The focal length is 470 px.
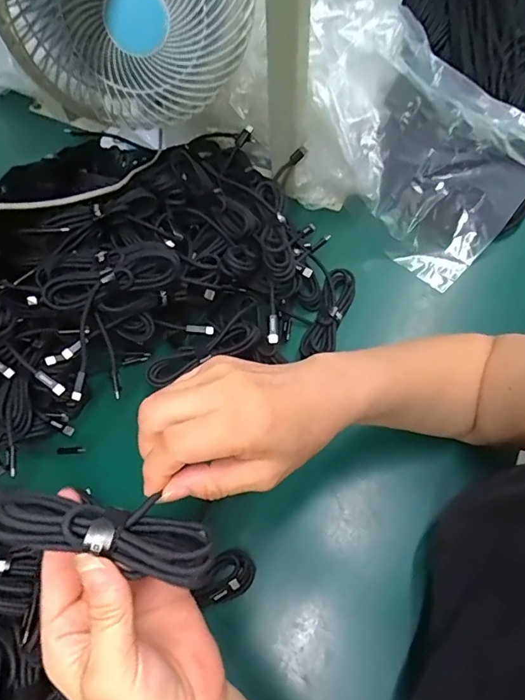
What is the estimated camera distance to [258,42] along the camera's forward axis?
45.6 centimetres

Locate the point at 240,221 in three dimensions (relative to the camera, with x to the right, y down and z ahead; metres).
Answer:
(-0.022, -0.127, 0.477)

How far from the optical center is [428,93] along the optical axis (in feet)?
1.641

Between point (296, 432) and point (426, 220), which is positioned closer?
point (296, 432)

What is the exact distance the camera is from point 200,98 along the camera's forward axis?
1.538 feet

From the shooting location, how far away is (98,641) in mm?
209

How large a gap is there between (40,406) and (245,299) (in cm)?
22.3

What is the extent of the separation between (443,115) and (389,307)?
210mm

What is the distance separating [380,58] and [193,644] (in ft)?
1.720

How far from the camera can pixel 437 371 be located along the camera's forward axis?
330 mm

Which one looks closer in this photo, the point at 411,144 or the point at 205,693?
the point at 205,693

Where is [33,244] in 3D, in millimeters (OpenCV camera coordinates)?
(-213, -97, 452)

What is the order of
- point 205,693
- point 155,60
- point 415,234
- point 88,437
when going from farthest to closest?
1. point 415,234
2. point 88,437
3. point 155,60
4. point 205,693

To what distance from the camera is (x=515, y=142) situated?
53.2 cm

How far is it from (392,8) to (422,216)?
0.206 m

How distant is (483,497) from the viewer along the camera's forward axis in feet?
1.011

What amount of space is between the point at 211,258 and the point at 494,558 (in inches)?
13.35

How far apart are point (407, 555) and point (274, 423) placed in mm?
463

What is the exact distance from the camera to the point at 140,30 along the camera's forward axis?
39.4 centimetres

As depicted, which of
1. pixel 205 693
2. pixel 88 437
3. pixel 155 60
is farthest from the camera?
pixel 88 437

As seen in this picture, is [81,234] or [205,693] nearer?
[205,693]

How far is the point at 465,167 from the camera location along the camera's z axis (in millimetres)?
521

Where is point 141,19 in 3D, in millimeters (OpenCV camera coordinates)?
(-95, -260, 389)
